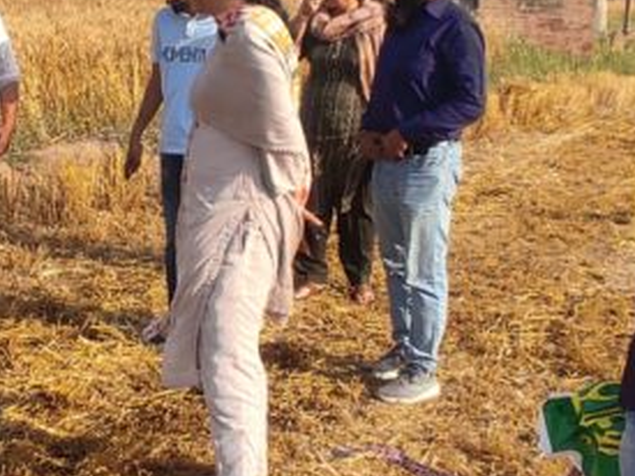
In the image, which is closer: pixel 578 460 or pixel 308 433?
pixel 578 460

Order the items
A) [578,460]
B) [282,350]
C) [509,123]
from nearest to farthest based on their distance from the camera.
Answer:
[578,460], [282,350], [509,123]

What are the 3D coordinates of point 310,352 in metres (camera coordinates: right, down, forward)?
(-0.04, 0.53, 5.24)

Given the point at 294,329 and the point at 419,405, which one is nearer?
the point at 419,405

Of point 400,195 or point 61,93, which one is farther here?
point 61,93

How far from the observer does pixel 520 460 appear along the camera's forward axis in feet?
13.9

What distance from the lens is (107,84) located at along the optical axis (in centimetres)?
1020

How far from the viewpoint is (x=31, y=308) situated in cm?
567

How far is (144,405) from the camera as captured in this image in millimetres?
4474

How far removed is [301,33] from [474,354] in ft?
5.76

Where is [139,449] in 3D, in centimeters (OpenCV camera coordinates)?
(-64, 76, 399)

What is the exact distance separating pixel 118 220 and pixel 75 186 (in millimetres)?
385

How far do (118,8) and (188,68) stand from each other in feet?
52.6

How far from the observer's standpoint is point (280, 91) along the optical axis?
3.20 m

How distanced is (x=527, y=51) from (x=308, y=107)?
1238 cm

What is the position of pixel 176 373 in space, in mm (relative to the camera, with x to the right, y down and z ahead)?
(-425, 407, 3342)

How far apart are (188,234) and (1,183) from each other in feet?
15.1

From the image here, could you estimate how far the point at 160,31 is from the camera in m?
5.18

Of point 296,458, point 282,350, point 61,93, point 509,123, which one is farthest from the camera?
point 509,123

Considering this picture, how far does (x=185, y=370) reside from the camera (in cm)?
334

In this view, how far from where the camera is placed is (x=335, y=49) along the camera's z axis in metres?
5.66

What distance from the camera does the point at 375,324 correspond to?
5729mm

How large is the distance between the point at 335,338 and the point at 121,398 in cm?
131
